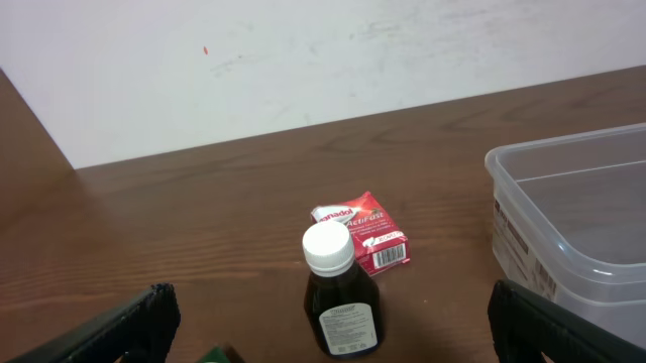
[request] how far the dark bottle from gripper fingers
Give it in cm. Return JSON.
[reply] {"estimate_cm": 11.8}
